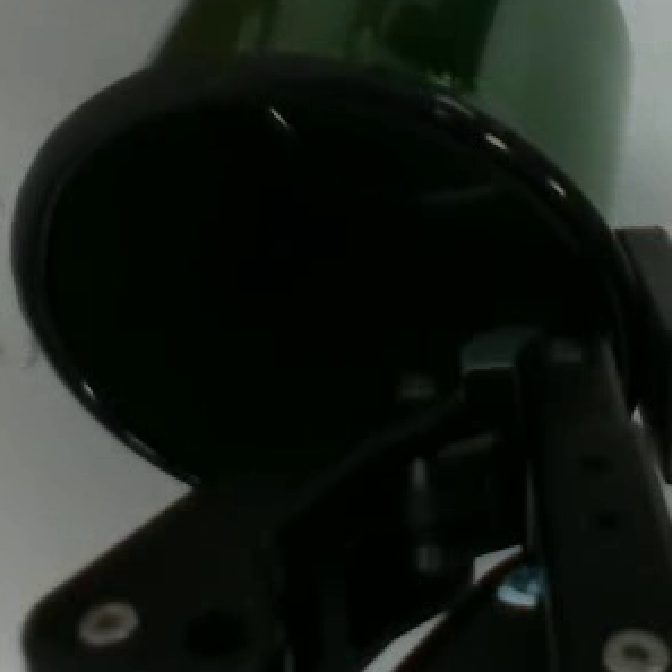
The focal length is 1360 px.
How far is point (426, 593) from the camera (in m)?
0.146
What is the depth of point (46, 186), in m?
0.177
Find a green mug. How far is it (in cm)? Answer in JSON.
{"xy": [349, 173], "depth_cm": 24.4}
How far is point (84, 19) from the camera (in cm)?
30.4
